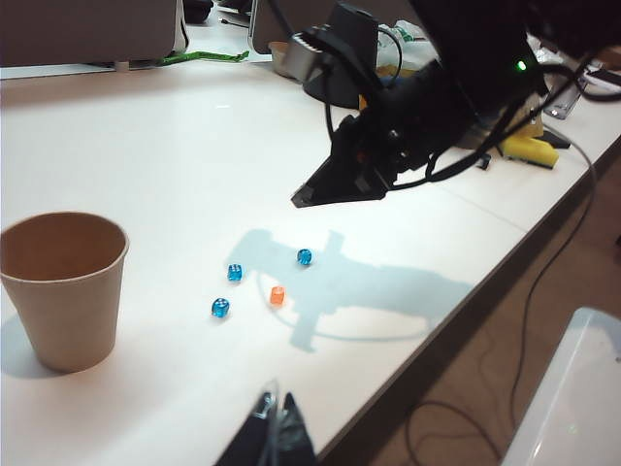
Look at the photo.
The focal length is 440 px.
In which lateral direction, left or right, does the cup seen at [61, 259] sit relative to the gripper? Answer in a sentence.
For alignment with the cup seen at [61, 259], the direction of travel is left.
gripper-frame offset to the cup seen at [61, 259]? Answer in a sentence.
You'd move 6.8 in to the left, 3.4 in down and 7.7 in forward.
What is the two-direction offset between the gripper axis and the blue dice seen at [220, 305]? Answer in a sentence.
It's 3.0 in to the left and 6.1 in down in the gripper's frame.
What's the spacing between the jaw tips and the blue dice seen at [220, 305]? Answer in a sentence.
The blue dice seen at [220, 305] sits 11.5 in from the gripper's fingertips.
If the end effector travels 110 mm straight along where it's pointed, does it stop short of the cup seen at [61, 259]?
Yes.
